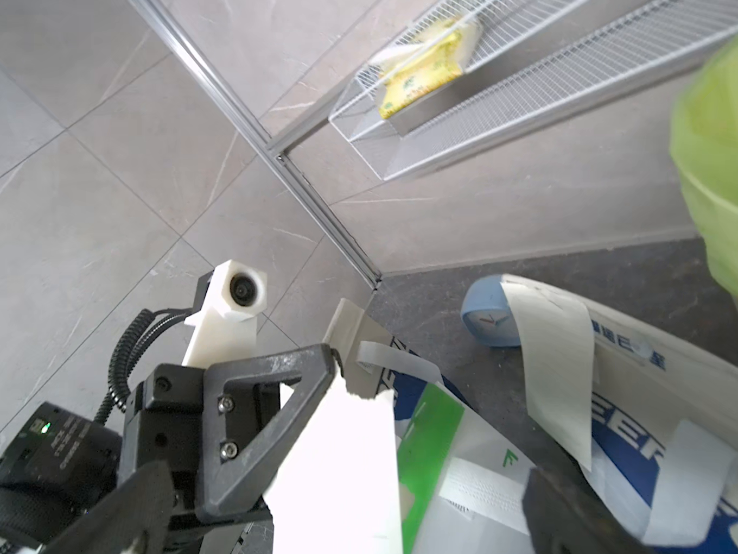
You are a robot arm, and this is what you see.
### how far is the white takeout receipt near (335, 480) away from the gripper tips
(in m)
0.047 m

